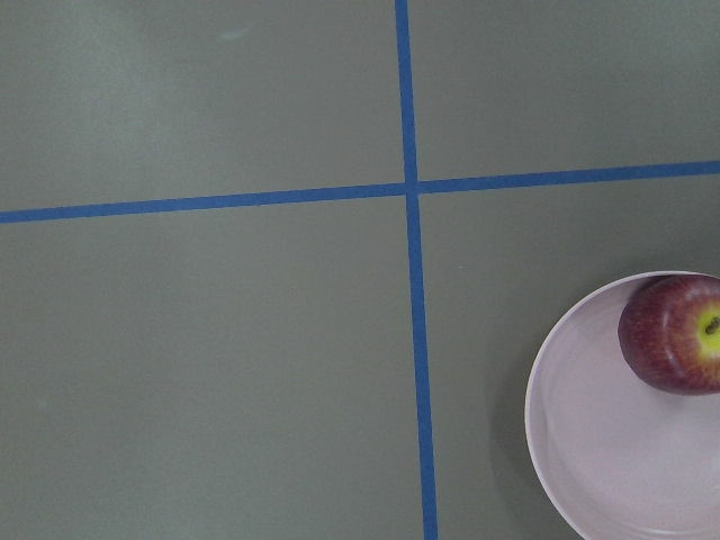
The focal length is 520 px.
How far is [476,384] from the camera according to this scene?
389mm

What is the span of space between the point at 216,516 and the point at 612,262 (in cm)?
35.5

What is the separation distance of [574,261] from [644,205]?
67mm

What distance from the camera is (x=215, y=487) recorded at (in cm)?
40.2

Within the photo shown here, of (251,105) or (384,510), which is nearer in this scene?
(384,510)

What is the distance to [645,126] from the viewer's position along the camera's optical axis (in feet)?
1.292

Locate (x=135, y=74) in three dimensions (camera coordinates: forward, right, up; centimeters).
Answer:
(44.3, -19.1, 16.8)

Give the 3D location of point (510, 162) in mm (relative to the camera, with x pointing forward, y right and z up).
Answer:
(402, 116, 84)

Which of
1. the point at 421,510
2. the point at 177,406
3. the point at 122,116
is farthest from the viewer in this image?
the point at 122,116

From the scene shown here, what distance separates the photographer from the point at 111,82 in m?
0.444

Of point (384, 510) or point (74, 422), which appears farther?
point (74, 422)

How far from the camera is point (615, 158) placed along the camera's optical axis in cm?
39.4

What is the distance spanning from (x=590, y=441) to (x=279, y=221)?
0.283 meters

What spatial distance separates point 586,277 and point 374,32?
0.840ft

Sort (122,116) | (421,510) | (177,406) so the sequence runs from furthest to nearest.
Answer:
(122,116) > (177,406) > (421,510)

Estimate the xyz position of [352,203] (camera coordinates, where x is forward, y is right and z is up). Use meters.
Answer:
(0.412, -0.006, 0.055)

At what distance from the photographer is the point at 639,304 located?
338 mm

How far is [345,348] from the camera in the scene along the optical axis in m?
0.401

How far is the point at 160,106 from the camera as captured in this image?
0.437m

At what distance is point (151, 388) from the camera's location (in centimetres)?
41.5

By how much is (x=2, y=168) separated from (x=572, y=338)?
484 mm

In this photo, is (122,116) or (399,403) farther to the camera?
(122,116)

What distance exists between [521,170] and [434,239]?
8.4 cm
